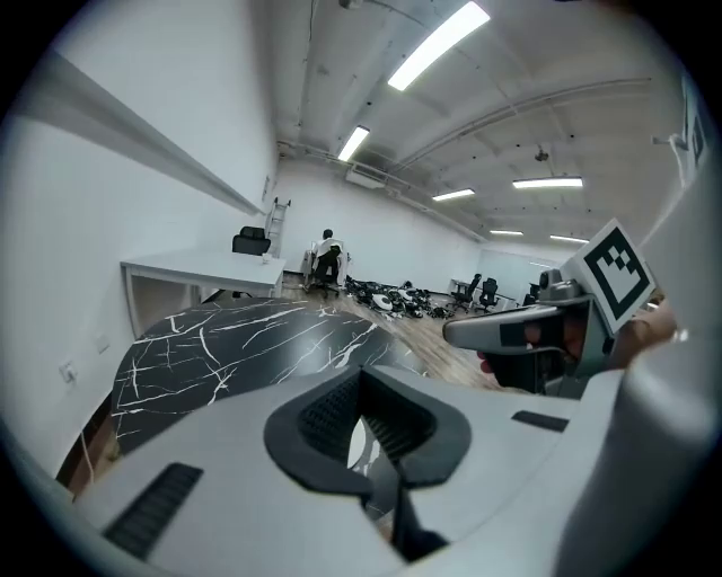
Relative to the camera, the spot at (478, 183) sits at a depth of 350.9 centimetres.
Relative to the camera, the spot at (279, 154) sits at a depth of 323.0 centimetres.
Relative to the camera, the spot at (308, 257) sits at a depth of 375.6 centimetres.
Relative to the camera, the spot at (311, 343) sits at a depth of 46.9 centimetres.
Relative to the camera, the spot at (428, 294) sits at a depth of 494.5 centimetres.
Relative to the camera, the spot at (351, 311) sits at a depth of 281.1 centimetres.
